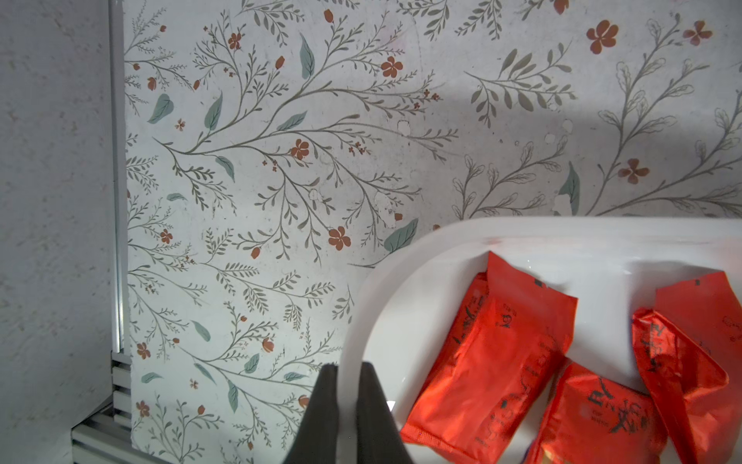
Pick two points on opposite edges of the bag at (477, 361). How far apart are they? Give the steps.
Actual span ≈ 5.3 cm
Edges: (444, 345), (539, 393)
Apparent span = √((539 - 444)² + (393 - 345)²) = 106 px
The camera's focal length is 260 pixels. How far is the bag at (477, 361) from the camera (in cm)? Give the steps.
Depth = focal length × actual span / apparent span = 260 × 5.3 / 106 = 13.0 cm
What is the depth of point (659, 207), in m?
0.16
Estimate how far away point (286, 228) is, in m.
0.23
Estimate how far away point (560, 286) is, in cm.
14.0
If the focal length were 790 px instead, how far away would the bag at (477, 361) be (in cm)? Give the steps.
Depth = focal length × actual span / apparent span = 790 × 5.3 / 106 = 39.5 cm
